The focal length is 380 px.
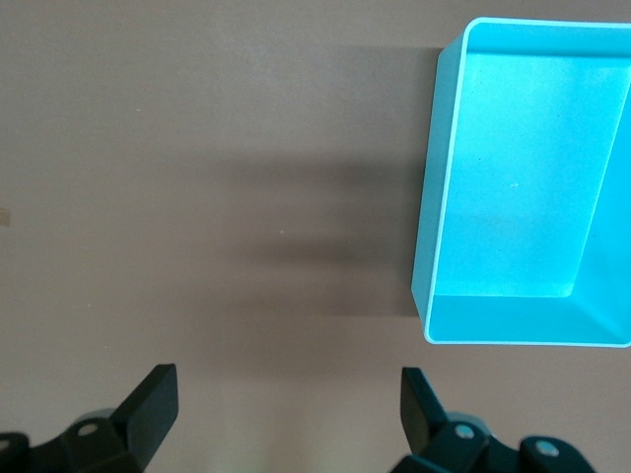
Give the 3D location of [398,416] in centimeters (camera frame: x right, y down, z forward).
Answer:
(12.3, 27.1, 57.6)

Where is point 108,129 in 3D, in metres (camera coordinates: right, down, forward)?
(-0.245, -0.127, 0.444)

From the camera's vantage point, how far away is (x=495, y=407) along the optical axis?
1.884ft

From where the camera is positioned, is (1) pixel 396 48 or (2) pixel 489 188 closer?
(1) pixel 396 48

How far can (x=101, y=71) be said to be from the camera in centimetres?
42.5

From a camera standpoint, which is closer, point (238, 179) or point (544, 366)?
point (238, 179)

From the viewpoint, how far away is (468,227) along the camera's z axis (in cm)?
48.7

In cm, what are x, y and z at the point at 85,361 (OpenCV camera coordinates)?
(-33.1, 17.5, 53.7)

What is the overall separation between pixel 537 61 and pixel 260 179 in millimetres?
347

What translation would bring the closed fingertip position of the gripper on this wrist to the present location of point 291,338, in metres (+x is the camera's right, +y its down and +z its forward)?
(-0.026, 0.080, 0.368)

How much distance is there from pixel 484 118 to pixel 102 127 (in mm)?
450

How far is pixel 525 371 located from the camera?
55.6 cm

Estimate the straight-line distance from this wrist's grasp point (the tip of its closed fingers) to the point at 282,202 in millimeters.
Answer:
329

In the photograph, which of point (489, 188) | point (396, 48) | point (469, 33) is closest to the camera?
point (469, 33)

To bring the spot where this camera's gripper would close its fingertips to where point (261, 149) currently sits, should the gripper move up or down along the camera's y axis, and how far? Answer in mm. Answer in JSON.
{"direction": "up", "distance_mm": 165}

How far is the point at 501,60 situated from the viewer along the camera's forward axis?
42.9 cm

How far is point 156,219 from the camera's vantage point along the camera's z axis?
477mm

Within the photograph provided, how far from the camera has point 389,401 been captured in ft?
1.862

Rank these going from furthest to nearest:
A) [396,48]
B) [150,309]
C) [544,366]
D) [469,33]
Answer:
[544,366] > [150,309] > [396,48] > [469,33]

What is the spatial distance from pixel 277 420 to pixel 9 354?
39.2 cm

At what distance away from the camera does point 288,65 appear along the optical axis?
0.427m

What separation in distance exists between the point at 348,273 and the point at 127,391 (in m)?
0.369

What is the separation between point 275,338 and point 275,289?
7.5 cm

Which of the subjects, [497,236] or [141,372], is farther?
[141,372]

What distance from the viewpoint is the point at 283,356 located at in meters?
0.540

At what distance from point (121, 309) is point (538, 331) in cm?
52.8

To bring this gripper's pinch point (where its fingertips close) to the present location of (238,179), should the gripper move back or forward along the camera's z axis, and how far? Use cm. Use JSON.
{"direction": "forward", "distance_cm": 30.1}
